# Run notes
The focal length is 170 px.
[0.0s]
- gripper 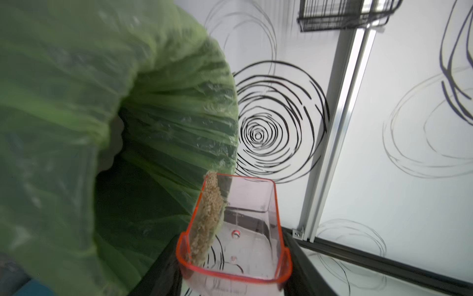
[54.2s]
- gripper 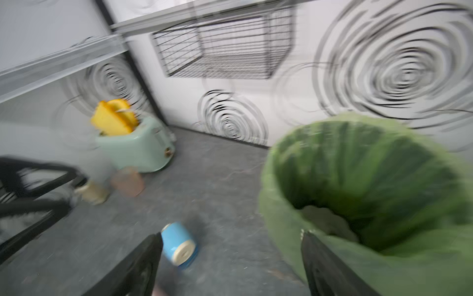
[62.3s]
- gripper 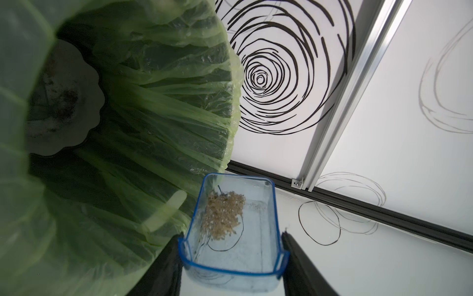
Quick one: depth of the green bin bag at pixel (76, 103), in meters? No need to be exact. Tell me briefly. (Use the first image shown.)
Roughly 0.06 m from the viewpoint.

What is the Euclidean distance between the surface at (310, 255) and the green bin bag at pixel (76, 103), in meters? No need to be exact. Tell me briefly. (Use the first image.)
That's roughly 0.63 m.

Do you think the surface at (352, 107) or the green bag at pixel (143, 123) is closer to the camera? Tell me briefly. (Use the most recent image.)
The green bag at pixel (143, 123), it seems.

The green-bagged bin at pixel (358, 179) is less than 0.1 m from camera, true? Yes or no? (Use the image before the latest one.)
no

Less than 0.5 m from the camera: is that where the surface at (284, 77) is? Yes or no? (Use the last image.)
yes

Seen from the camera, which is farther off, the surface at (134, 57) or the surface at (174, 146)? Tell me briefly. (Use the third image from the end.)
The surface at (174, 146) is deeper.

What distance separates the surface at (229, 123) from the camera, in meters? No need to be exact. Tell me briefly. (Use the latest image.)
Close to 0.22 m.

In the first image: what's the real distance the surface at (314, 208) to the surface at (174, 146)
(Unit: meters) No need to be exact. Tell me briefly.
The distance is about 0.41 m.

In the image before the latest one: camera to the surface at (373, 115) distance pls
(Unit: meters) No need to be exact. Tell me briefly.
I'd estimate 0.41 m.

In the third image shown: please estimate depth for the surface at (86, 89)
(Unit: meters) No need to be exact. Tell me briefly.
I'd say 0.24 m.

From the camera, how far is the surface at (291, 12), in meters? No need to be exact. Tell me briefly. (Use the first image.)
The surface at (291, 12) sits about 0.32 m away.

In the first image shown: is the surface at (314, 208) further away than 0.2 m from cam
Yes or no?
yes

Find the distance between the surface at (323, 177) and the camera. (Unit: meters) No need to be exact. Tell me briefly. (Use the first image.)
Its depth is about 0.41 m.

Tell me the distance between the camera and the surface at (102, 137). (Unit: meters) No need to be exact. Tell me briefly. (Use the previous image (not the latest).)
I'd estimate 0.57 m.

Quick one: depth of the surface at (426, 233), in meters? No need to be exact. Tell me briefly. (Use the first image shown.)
Maybe 0.40 m.

